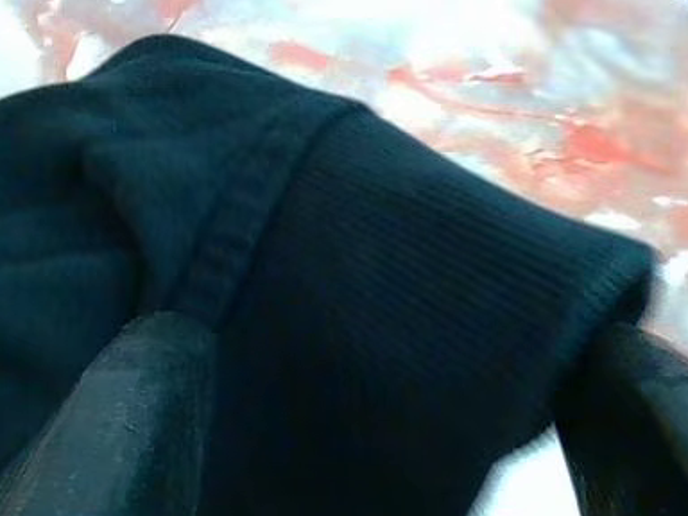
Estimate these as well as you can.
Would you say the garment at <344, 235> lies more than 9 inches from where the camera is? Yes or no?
No.

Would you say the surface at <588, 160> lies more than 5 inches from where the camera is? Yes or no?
Yes.

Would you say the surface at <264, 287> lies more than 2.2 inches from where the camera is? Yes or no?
Yes.

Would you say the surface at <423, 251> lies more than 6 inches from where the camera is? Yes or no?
No.

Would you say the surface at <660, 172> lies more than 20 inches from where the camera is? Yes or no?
No.

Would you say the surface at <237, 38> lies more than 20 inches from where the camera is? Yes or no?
No.

